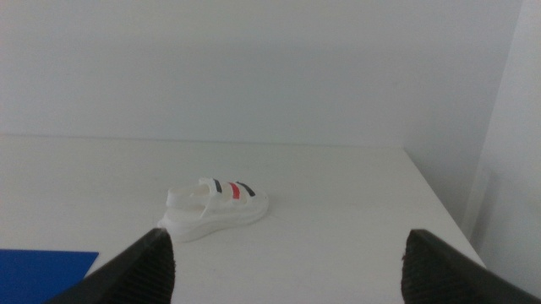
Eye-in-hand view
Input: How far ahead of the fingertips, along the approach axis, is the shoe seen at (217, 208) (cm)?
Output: 27.6 cm
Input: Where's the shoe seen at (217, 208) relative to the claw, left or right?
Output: left
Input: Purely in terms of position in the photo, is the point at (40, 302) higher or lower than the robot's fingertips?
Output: lower
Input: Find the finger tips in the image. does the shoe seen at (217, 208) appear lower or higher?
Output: higher
